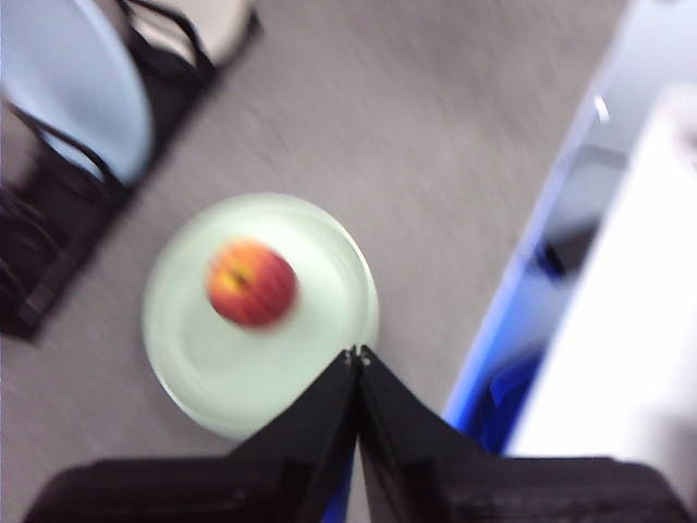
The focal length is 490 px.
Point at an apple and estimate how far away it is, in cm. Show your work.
Position in the image: (252, 283)
Opposite edges: (212, 260), (288, 310)
Size in pixels = √((288 - 212)² + (310 - 260)²) = 91 px
Real size ≈ 7.5 cm
Depth = focal length × real size / size in pixels = 490 × 7.5 / 91 = 40.4 cm
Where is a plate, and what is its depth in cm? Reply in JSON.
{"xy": [219, 372], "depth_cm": 42.7}
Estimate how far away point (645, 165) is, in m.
0.480
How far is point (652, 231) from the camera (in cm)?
45.0
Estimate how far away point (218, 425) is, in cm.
40.1
